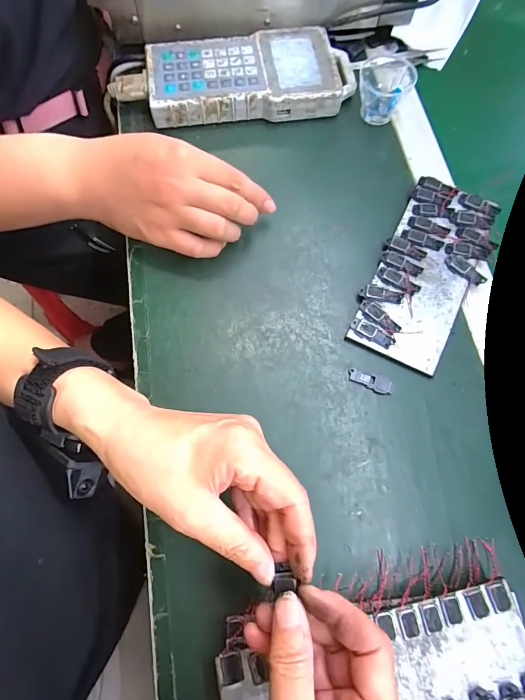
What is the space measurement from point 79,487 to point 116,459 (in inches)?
2.84

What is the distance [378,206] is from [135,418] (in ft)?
1.02

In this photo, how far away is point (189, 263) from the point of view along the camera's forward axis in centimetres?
36.4

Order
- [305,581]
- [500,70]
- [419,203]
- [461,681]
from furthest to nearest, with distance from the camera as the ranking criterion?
[500,70], [419,203], [461,681], [305,581]

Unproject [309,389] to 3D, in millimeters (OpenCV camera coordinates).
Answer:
(40, 34, 321)

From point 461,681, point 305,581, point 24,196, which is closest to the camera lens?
point 305,581

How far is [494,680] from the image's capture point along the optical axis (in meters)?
0.24

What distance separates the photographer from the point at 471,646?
0.24 m

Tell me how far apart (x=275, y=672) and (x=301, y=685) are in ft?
0.04

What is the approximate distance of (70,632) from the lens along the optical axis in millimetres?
262

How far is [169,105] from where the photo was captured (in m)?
0.39

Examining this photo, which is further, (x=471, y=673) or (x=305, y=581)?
(x=471, y=673)

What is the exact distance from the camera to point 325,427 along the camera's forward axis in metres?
0.31

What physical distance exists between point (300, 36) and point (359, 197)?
0.20 metres

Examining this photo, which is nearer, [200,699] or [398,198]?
[200,699]

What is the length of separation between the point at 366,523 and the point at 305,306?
18.7cm

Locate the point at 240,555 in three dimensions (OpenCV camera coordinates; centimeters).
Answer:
(-1.2, 11.2, 20.4)

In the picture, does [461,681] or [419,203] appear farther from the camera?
[419,203]

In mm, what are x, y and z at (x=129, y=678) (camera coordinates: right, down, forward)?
(-118, 293, 334)

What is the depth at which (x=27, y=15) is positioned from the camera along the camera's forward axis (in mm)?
368

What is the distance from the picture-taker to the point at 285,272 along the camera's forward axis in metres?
0.35

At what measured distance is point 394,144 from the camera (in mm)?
410

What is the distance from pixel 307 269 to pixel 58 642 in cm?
34.1
